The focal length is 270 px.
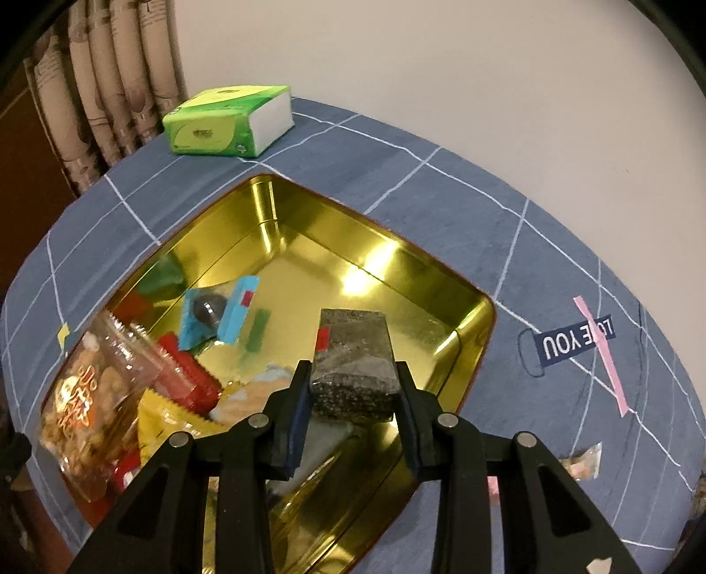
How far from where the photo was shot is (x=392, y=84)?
0.866 ft

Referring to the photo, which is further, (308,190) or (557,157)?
(557,157)

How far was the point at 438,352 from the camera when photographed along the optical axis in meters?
0.163

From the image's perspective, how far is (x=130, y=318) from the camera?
0.126 m

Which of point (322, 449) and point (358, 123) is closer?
point (322, 449)

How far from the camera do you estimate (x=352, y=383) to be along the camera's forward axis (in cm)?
9.7

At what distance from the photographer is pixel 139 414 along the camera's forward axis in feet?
0.278

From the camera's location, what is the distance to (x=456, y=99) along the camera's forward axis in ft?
0.772

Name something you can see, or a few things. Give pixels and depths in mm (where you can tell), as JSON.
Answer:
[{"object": "dark speckled snack bar", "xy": [353, 358], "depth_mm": 105}, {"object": "red wrapper", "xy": [190, 375], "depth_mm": 126}, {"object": "blue packet", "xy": [221, 311], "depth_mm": 137}, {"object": "pink tape strip", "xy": [610, 362]}]

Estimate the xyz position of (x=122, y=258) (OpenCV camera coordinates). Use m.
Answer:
(-0.203, -0.037, 0.175)

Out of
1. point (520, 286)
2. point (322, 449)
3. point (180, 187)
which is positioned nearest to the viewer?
point (322, 449)

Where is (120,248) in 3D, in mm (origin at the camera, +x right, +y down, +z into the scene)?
(-214, -48, 181)

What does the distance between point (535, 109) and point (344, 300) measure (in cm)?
28.9

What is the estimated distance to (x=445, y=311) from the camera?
0.533 ft

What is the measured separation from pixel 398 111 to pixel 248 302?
1.018 ft

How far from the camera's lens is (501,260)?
20.8 centimetres

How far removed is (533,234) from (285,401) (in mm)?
278

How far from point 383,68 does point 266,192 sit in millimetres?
256
